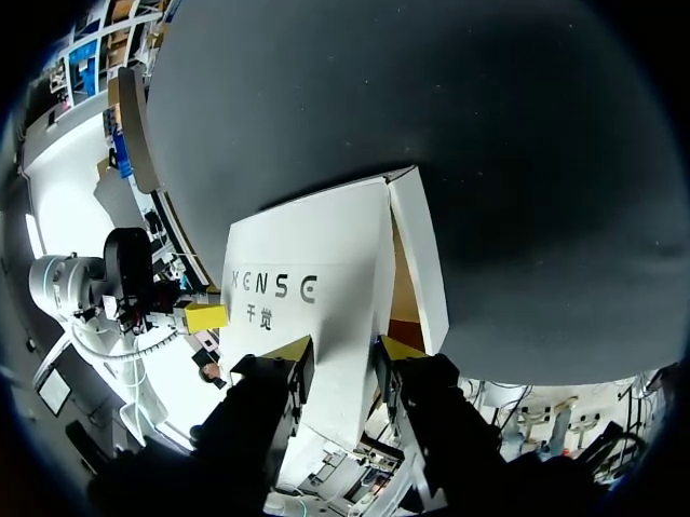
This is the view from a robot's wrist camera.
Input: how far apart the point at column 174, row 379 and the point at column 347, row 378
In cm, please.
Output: Approximately 368.9 centimeters.
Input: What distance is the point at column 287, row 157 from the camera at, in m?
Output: Approximately 0.185 meters.
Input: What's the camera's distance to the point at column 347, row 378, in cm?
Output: Approximately 10.7 centimeters.
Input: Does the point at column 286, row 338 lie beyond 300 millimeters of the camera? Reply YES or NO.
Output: NO.
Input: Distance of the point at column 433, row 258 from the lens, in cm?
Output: Approximately 14.2 centimeters.
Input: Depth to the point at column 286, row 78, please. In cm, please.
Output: Approximately 13.8 centimeters.
